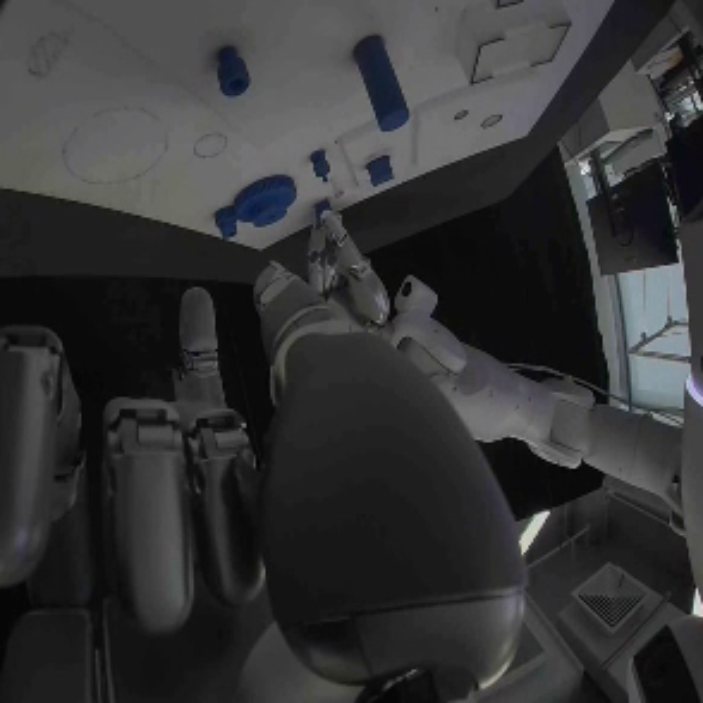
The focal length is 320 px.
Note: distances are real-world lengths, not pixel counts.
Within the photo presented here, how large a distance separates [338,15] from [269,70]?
39 millimetres

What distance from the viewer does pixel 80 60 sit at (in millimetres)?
79

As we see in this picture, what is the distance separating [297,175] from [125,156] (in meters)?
0.161

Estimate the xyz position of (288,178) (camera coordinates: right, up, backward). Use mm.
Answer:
(-52, 126, -271)

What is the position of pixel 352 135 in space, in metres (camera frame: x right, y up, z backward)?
(0.007, 0.140, -0.242)

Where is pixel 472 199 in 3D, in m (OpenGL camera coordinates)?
(0.253, 0.242, -0.620)

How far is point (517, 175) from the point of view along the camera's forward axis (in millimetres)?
538

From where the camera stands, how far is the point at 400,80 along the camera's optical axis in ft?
0.649

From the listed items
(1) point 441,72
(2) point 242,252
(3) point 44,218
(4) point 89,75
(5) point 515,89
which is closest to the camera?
(4) point 89,75

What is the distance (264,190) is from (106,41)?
0.579ft

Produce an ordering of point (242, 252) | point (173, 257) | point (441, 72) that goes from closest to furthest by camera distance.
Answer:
point (441, 72) → point (173, 257) → point (242, 252)

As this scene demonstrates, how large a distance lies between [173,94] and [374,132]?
0.162m

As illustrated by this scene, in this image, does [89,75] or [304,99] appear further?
[304,99]

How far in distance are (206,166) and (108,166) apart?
0.073 meters

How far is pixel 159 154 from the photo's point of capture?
0.162 meters

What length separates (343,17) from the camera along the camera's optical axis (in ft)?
0.384

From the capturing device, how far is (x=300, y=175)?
0.925ft

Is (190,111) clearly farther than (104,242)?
No

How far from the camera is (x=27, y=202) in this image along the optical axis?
0.399 feet

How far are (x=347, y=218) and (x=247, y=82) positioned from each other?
36.5 centimetres

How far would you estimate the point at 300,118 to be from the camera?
0.578 ft

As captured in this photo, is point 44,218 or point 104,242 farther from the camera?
point 104,242

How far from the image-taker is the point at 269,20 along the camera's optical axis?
4.07 inches
